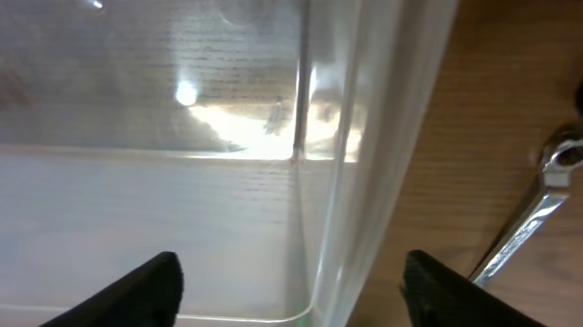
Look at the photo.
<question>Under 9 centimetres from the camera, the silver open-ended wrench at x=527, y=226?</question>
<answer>No</answer>
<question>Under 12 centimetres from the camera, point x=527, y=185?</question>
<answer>No</answer>
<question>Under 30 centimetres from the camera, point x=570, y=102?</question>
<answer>Yes</answer>
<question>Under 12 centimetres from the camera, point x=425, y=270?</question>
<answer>Yes</answer>
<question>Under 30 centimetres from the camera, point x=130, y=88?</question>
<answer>Yes</answer>
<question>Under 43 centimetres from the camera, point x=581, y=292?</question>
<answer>Yes</answer>
